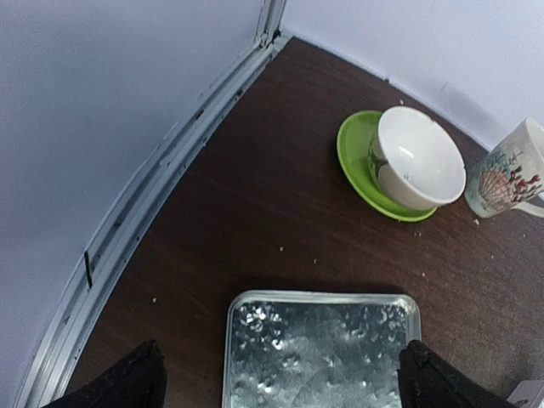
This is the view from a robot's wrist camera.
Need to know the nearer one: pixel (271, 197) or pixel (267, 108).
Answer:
Pixel (271, 197).
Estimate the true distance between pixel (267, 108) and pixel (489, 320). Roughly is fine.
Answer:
roughly 15 inches
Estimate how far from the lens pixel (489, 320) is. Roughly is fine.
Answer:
11 inches, roughly.
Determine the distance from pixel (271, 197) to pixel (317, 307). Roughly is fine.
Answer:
Looks like 4 inches.
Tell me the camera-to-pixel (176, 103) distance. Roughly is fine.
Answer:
Looks like 12 inches.
